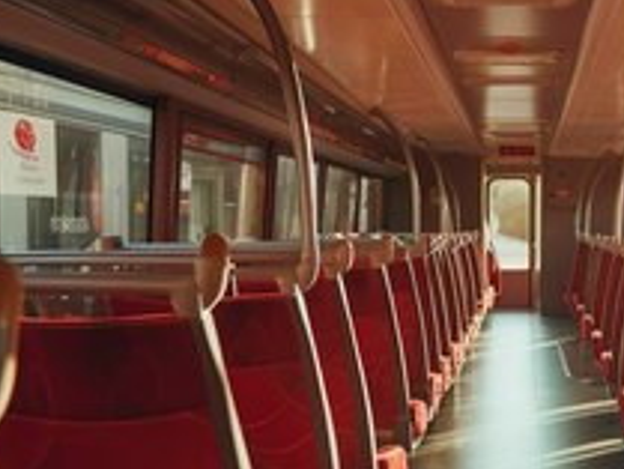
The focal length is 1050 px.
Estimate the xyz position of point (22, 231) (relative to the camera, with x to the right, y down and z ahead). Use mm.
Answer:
(-1139, -1, 4677)

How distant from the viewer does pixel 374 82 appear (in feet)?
28.2

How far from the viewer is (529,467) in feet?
16.6

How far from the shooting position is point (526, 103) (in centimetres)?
1001

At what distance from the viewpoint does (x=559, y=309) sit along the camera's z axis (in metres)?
14.9

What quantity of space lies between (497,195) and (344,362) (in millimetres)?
12505

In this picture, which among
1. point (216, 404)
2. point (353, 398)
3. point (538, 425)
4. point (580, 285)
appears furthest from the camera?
point (580, 285)

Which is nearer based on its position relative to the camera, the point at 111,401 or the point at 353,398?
the point at 111,401

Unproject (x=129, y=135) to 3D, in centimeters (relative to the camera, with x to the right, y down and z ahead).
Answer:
(-94, -52, 608)

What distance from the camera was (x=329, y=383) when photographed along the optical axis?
3314 mm

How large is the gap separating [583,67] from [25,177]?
14.0 feet

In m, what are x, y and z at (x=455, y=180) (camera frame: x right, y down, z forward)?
(2.11, -0.79, 15.45)

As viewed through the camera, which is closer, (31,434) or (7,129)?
(31,434)

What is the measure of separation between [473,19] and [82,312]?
3.07 meters

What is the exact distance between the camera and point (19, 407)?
1.66m

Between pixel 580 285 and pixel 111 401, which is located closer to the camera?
pixel 111 401

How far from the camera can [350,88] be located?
903 cm

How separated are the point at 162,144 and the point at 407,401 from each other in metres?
2.78

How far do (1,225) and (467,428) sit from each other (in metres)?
2.90

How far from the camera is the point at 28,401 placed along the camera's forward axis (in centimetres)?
165

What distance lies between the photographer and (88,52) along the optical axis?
16.4 ft

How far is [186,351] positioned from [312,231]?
3.61 feet

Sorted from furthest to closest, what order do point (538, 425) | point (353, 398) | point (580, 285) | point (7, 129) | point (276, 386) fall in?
point (580, 285), point (538, 425), point (7, 129), point (353, 398), point (276, 386)
